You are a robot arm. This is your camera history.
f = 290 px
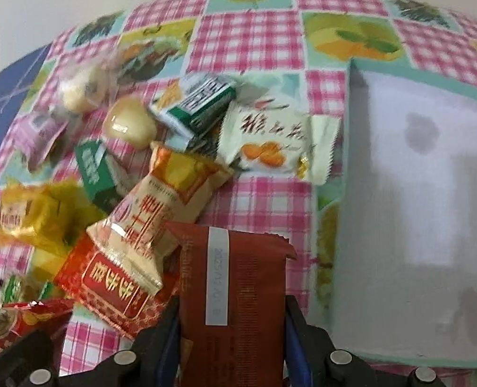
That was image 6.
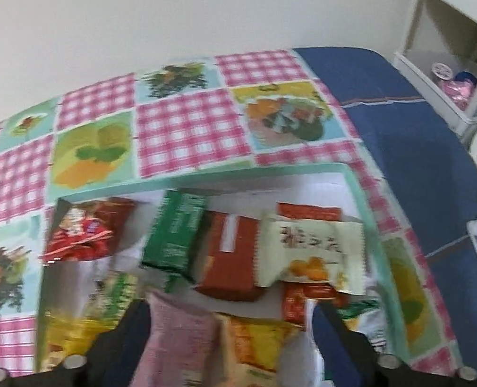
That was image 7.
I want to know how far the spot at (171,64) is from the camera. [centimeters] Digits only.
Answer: 41.3
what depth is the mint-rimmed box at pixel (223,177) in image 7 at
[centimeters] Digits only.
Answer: 27.2
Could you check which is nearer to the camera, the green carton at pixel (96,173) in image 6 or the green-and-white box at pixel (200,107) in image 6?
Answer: green carton
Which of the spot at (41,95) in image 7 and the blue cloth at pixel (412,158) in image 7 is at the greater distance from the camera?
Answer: spot at (41,95) in image 7
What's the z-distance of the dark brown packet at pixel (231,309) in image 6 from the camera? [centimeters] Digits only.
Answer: 9.8
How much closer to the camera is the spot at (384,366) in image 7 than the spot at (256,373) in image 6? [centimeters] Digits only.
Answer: 2.6
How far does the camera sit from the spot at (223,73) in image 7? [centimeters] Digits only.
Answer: 39.4
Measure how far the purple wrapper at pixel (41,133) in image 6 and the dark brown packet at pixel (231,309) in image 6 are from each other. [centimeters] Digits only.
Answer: 27.1
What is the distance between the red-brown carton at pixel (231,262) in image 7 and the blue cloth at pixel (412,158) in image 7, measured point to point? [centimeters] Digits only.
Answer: 26.4
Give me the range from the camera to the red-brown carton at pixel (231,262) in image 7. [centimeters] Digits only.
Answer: 21.6
